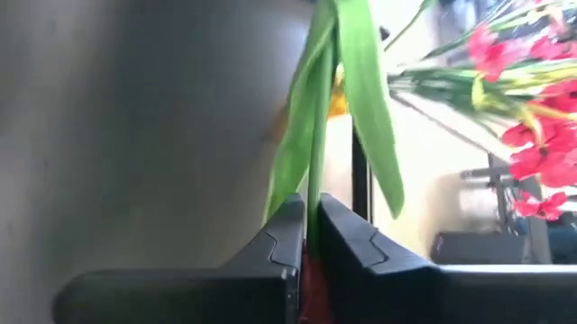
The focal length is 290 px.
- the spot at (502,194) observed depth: 2629 millimetres
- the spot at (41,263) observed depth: 241 millimetres
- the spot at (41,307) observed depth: 237 millimetres
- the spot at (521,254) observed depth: 1709 millimetres
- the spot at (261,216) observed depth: 376 millimetres
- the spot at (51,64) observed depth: 265 millimetres
